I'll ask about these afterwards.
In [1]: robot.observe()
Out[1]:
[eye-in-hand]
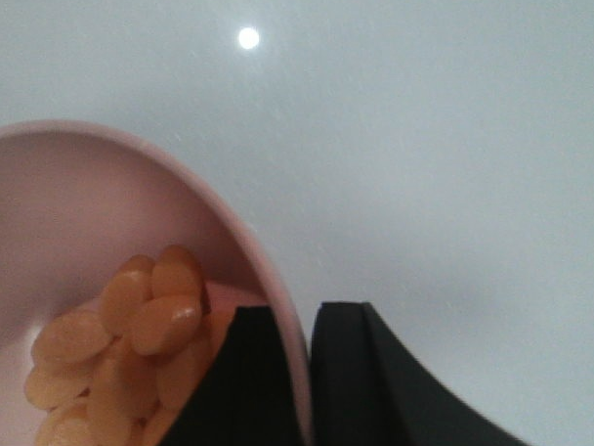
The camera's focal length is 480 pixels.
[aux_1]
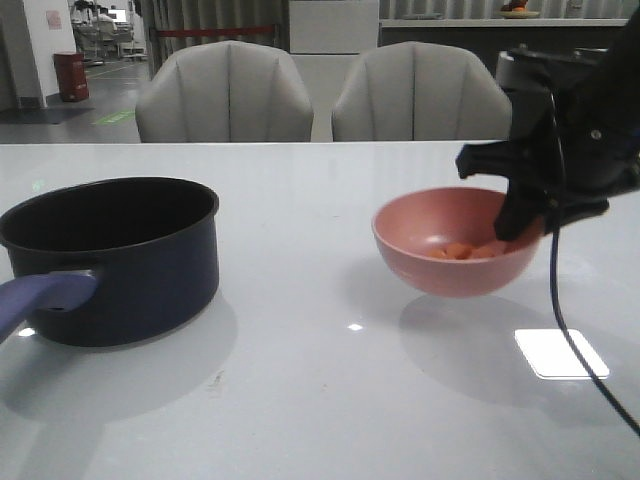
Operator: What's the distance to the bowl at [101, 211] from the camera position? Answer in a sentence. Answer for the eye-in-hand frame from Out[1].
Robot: Along the camera's viewing axis, the bowl at [101, 211] is 0.145 m out.
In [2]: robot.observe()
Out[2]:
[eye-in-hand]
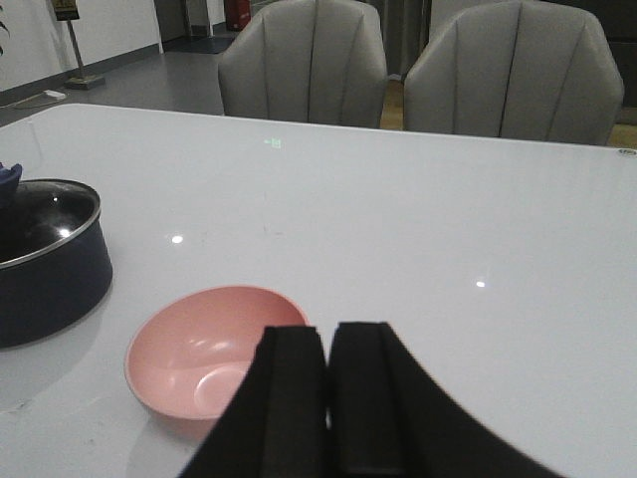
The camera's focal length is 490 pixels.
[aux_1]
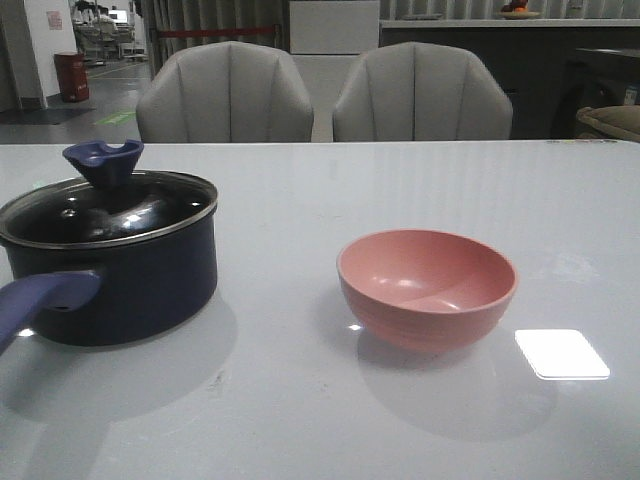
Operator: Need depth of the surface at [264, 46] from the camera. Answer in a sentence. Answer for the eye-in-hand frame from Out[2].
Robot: Seen from the camera, the surface at [264, 46] lies at a depth of 1.395 m.
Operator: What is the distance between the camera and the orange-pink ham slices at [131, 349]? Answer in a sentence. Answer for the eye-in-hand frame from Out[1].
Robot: From the lens, the orange-pink ham slices at [131, 349] are about 0.150 m away.
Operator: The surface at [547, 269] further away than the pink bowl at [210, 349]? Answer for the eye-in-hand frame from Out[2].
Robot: yes
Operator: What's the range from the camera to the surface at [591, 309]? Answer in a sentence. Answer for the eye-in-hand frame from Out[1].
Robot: The surface at [591, 309] appears at a camera distance of 0.175 m.
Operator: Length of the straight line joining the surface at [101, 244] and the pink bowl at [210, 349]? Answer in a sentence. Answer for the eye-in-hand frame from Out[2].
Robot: Going straight from the surface at [101, 244] to the pink bowl at [210, 349] covers 0.167 m.
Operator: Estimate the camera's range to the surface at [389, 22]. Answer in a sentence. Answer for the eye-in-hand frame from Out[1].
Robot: Measured from the camera, the surface at [389, 22] is 0.199 m away.
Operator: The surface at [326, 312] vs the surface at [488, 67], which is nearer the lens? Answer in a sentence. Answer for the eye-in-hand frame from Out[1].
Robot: Looking at the surface at [326, 312] and the surface at [488, 67], what sits nearer the lens is the surface at [326, 312].
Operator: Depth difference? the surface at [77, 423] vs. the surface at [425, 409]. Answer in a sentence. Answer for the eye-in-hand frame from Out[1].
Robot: With the surface at [425, 409] set to zero depth, the surface at [77, 423] sits at 0.076 m.
